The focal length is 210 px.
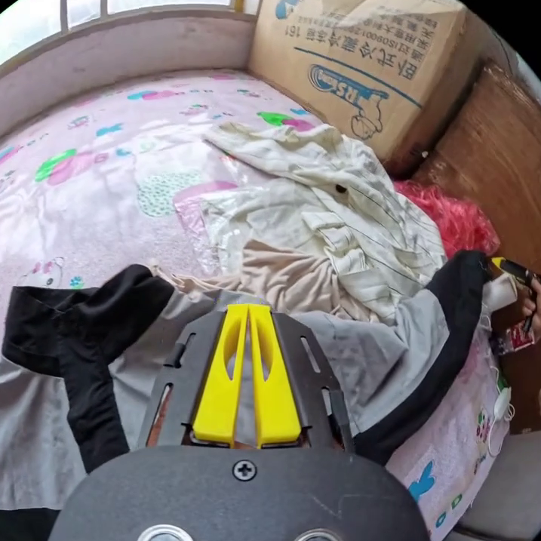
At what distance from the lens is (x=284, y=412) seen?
0.062 m

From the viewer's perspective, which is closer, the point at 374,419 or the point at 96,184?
the point at 374,419

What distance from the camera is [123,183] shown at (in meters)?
0.349

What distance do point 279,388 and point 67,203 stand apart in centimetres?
50.4

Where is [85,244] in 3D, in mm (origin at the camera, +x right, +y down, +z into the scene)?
(-299, -59, 267)

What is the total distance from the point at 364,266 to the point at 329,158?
12.62 inches

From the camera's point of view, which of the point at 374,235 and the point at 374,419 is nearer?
the point at 374,419

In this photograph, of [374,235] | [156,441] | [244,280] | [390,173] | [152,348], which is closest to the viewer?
[156,441]

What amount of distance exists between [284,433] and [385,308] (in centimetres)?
30.9

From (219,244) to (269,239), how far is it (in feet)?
0.254

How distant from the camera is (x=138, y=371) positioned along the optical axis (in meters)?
0.172

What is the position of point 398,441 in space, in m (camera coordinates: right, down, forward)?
(0.167, 0.192, 0.179)

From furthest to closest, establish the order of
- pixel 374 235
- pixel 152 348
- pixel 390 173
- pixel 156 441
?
pixel 390 173, pixel 374 235, pixel 152 348, pixel 156 441

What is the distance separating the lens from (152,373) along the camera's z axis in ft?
0.573

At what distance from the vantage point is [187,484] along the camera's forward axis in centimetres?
3.1

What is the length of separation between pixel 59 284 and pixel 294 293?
35.4cm

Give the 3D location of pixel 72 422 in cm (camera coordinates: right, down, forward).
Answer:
(-20.9, 15.5, 12.0)

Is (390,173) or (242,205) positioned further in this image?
(390,173)

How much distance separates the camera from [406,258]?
0.380 m

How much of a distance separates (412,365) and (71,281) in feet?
1.659

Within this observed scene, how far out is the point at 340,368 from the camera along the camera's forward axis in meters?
0.195

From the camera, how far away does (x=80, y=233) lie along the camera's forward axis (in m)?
0.274

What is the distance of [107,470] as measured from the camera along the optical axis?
2.8 cm
